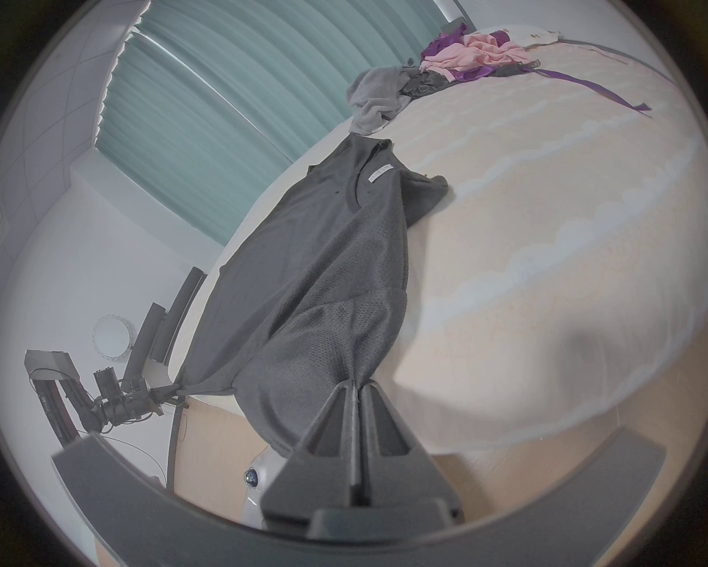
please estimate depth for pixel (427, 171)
~155 millimetres.
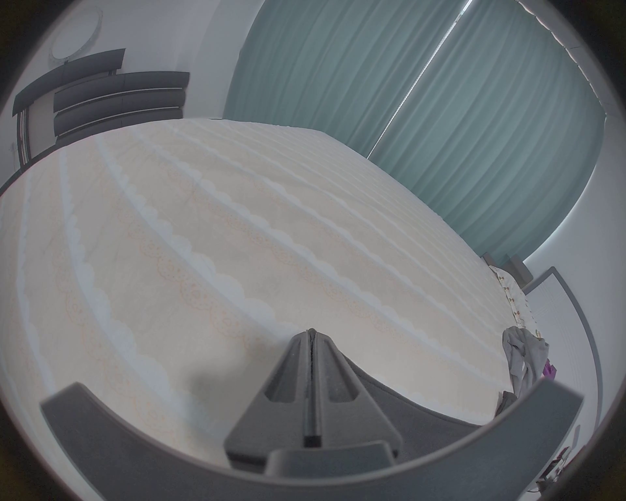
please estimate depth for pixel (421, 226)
~472 millimetres.
